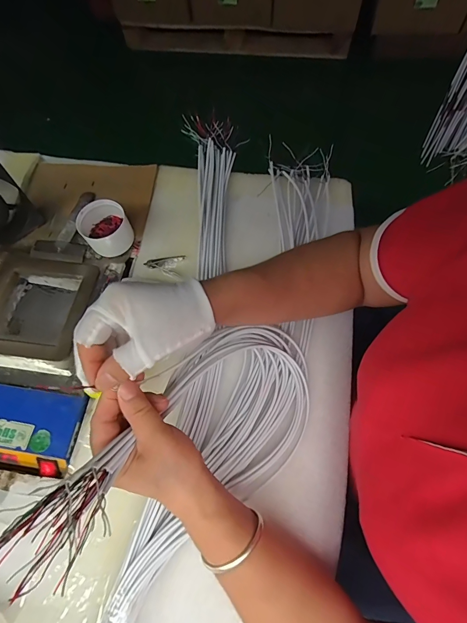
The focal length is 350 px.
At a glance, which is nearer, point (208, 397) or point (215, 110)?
point (208, 397)

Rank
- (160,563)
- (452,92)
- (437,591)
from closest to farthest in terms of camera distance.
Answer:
1. (437,591)
2. (160,563)
3. (452,92)

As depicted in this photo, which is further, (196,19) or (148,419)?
(196,19)

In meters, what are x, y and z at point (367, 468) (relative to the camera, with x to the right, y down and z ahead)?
(0.120, 0.140, 0.311)

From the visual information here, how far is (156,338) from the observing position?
271mm

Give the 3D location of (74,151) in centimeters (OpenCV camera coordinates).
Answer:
(-78.8, -79.5, 172.5)

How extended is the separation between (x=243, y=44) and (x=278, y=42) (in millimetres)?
172

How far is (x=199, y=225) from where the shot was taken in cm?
50.7

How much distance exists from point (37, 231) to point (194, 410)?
36.8cm

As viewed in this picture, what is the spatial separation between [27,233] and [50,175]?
0.399 ft

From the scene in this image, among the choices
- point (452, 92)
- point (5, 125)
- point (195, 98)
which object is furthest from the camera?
point (195, 98)

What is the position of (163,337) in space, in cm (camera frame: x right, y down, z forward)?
(-5.5, 2.0, 27.2)

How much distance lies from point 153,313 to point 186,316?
2.6 centimetres

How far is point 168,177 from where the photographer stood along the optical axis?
55.0 cm

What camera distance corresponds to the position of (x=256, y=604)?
0.272 m

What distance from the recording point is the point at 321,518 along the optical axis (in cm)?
35.9

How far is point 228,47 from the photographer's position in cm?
170.1

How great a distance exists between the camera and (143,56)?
5.728 feet

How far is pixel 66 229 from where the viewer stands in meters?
0.510

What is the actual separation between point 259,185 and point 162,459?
1.327 feet

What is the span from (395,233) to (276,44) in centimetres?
178.1

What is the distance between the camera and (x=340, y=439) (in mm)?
389
